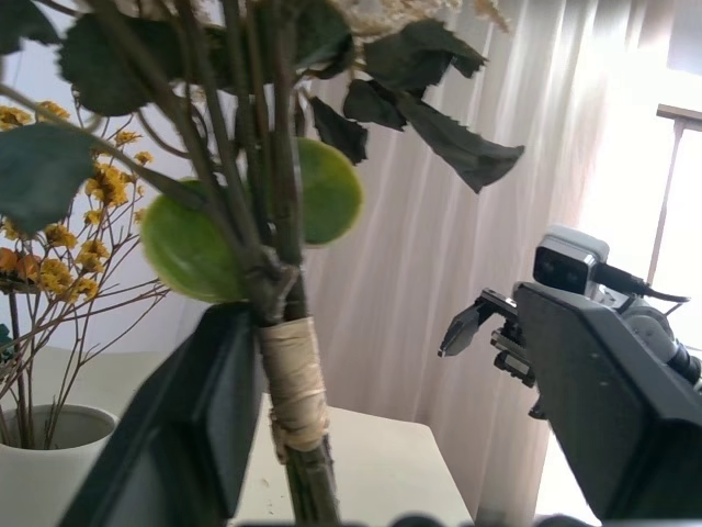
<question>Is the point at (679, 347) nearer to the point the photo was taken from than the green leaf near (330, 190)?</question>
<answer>no</answer>
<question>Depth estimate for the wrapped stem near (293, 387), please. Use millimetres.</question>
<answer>90 millimetres</answer>
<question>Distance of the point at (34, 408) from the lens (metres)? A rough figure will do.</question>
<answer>0.24 metres</answer>
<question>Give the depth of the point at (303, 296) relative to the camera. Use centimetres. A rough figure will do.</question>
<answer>9 centimetres</answer>
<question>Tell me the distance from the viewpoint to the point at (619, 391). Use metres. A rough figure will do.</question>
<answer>0.06 metres</answer>
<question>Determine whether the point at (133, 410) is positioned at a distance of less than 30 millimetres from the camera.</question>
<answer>no</answer>
